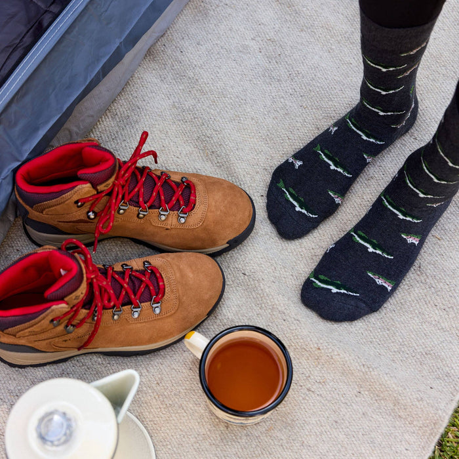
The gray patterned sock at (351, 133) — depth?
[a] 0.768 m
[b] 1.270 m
[a]
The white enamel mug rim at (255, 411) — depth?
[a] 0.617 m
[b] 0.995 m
[a]
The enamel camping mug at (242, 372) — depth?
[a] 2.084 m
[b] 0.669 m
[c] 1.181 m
[b]
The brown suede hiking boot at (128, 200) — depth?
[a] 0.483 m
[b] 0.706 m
[b]
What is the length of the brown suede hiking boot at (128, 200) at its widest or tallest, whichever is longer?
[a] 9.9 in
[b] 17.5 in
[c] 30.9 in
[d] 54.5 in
[a]
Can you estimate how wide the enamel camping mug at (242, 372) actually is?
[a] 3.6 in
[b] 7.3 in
[a]
